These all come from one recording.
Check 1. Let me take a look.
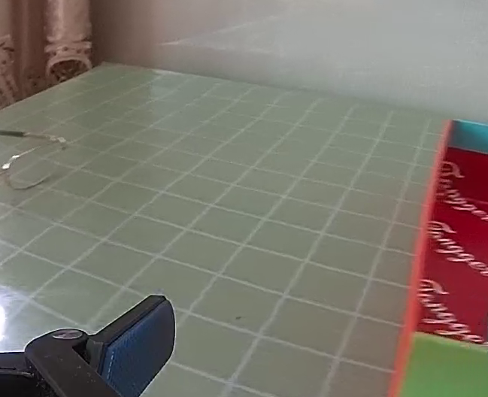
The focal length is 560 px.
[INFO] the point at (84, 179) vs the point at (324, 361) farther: The point at (84, 179)
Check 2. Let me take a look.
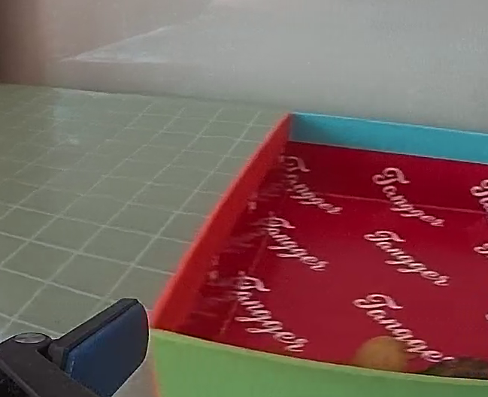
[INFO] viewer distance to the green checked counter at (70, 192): 39 centimetres
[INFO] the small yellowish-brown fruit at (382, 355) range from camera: 21 centimetres
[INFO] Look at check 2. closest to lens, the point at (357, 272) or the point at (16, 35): The point at (357, 272)
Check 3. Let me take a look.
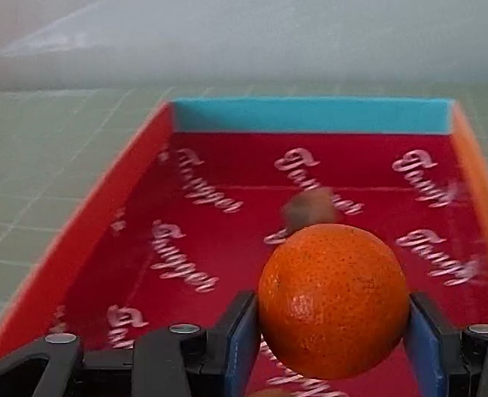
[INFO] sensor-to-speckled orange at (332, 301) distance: 12 centimetres
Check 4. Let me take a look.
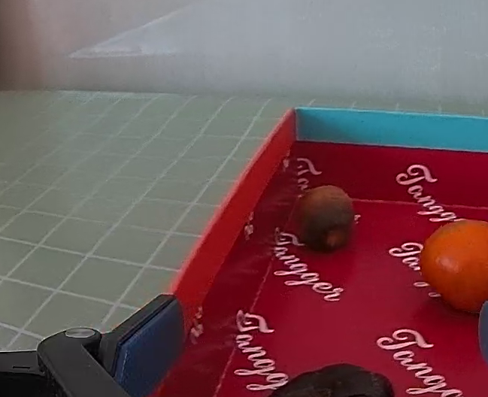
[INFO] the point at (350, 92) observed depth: 53 centimetres
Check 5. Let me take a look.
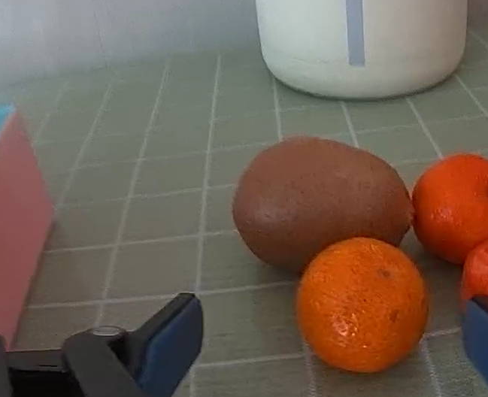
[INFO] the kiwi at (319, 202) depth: 17 centimetres
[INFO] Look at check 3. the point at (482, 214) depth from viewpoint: 22 centimetres
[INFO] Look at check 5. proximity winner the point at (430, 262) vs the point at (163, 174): The point at (430, 262)
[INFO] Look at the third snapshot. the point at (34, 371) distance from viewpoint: 9 centimetres
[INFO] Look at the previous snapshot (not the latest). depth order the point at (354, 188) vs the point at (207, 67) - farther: The point at (207, 67)
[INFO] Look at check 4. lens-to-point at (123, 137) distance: 45 centimetres
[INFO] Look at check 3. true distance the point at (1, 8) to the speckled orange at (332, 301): 58 centimetres
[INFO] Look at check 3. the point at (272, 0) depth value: 49 centimetres
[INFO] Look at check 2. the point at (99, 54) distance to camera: 65 centimetres
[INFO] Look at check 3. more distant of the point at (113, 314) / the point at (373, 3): The point at (373, 3)
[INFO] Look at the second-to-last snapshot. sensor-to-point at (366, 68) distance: 51 centimetres
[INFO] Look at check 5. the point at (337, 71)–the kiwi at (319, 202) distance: 14 centimetres
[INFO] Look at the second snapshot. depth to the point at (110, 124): 52 centimetres
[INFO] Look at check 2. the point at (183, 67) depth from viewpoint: 63 centimetres
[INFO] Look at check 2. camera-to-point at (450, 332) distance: 25 centimetres
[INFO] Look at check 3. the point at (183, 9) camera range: 52 centimetres
